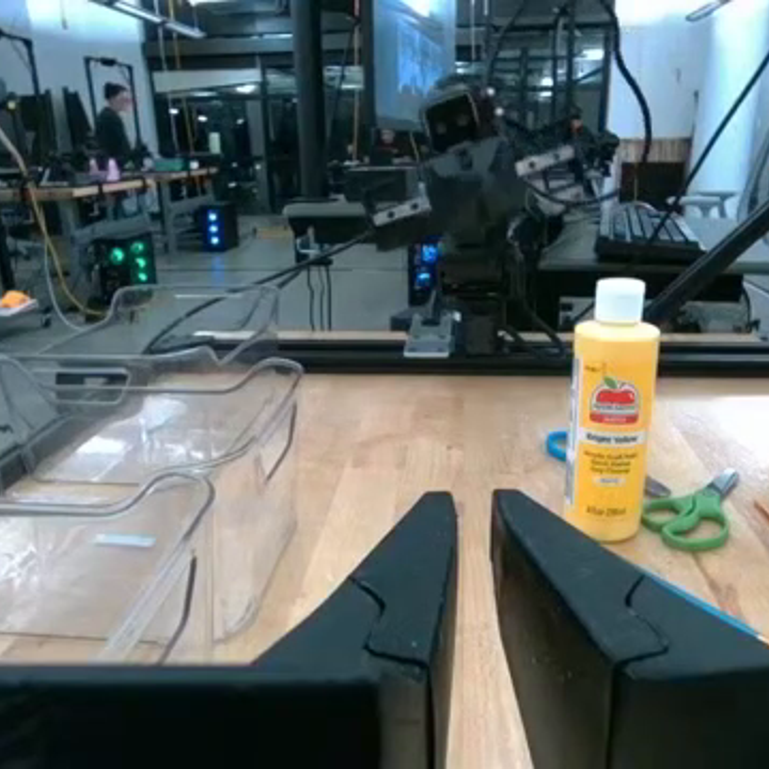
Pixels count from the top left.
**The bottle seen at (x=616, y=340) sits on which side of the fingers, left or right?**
The answer is right.

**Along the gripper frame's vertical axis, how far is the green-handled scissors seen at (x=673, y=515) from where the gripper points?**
The gripper should go 18.5 centimeters down.

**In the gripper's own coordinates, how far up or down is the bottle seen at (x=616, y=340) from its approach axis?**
Move 5.2 centimeters down.

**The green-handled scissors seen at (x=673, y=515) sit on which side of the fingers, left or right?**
The answer is right.

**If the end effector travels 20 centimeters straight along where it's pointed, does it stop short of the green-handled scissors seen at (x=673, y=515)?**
yes

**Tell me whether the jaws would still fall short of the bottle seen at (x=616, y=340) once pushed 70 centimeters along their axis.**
no

